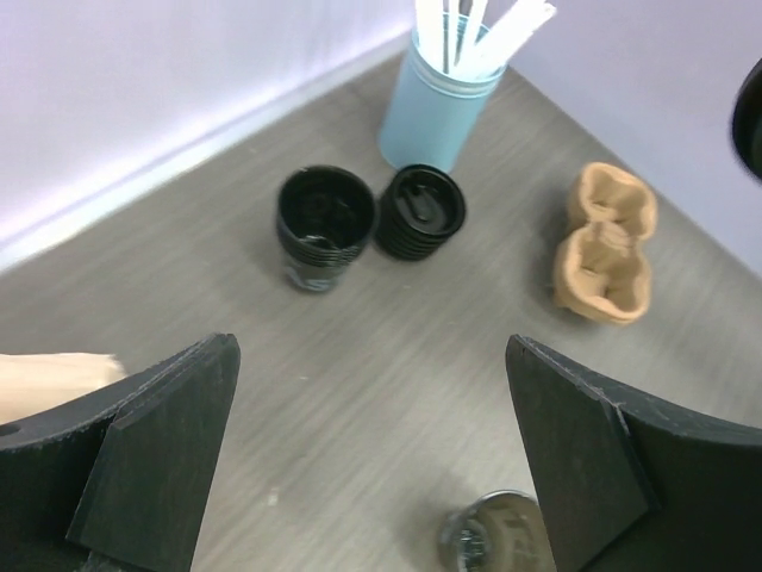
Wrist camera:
1. How far does the hand have to reach forward to get level with the light blue cup seen at [435, 107] in centimetres? Round it. Format: JSON
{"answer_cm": 39}
2. Distance from the end of the fingers to the small round black takeout cup seen at [326, 219], please. [centimetres] Round it. Format: JSON
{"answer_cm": 33}
